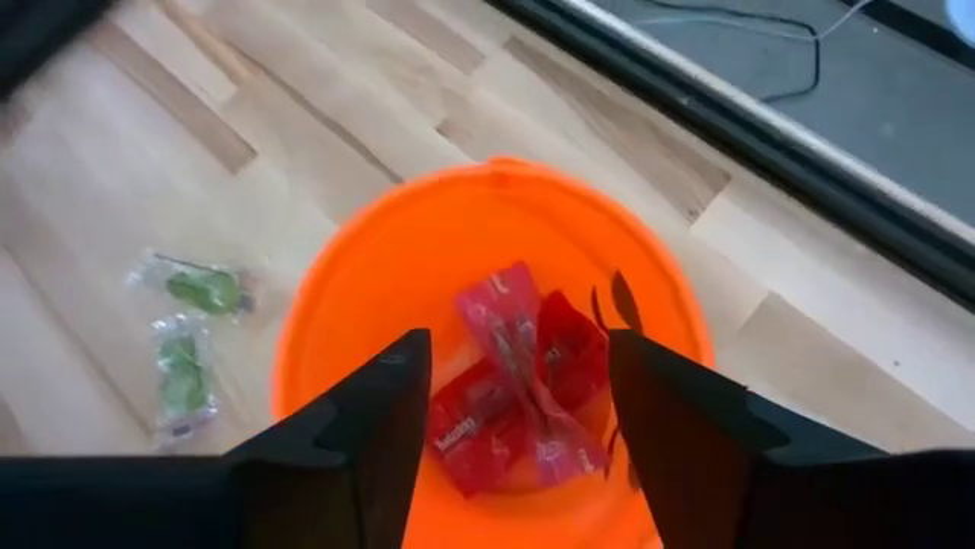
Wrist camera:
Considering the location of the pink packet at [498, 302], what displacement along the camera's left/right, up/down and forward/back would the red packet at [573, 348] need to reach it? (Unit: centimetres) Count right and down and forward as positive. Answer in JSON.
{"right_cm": -4, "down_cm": -2, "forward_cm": 0}

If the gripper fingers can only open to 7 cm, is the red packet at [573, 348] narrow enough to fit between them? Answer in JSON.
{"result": true}

